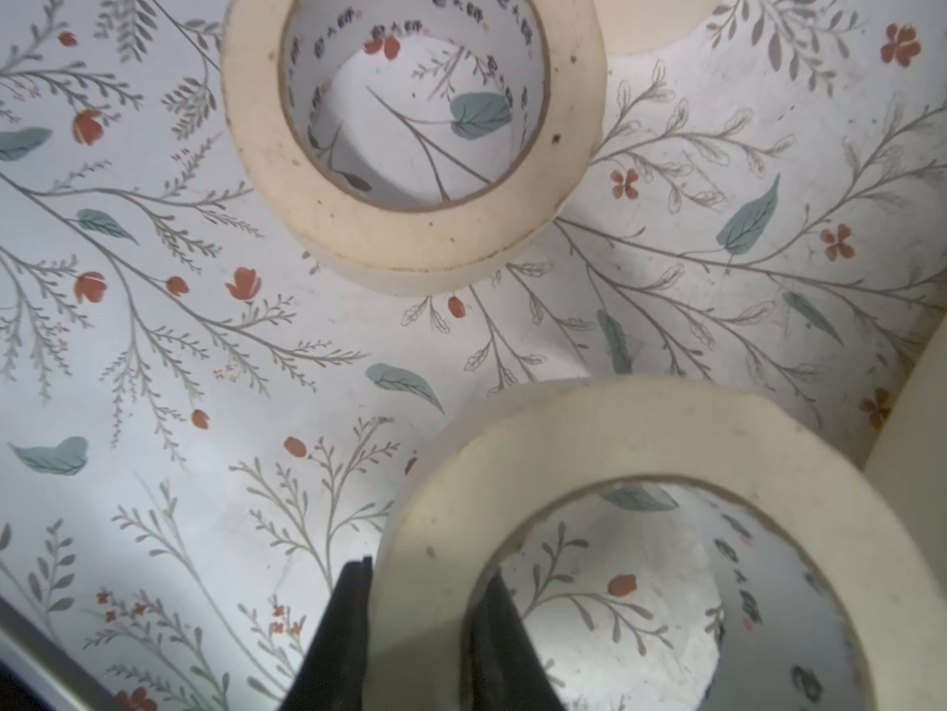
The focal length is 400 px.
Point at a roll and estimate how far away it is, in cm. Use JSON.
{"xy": [417, 164], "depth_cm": 15.4}
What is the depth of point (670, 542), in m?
0.15
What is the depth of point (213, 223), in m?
0.15
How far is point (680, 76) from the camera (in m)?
0.16
